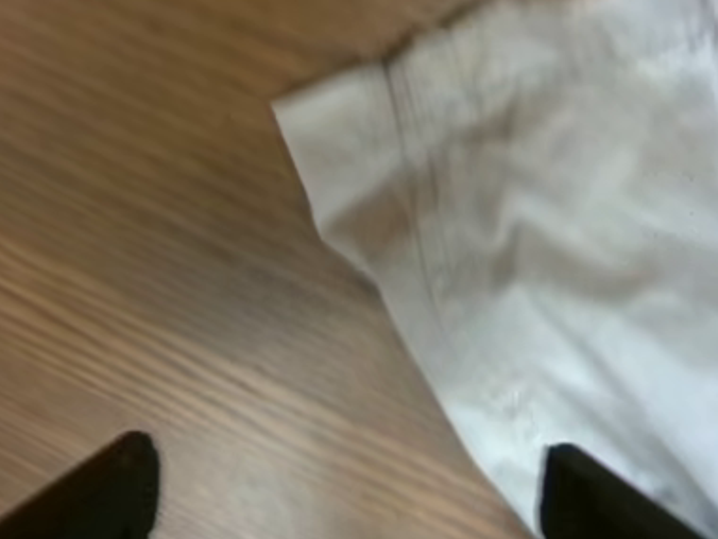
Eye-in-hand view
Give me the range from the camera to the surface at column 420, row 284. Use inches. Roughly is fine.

The depth is 9in.

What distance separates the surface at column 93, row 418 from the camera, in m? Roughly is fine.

Roughly 0.25m from the viewpoint.

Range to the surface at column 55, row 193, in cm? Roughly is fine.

23cm from the camera.

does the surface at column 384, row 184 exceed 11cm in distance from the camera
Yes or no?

yes

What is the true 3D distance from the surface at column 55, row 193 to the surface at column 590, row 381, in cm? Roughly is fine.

They're about 21cm apart.

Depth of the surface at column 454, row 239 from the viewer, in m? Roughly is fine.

Roughly 0.22m from the viewpoint.

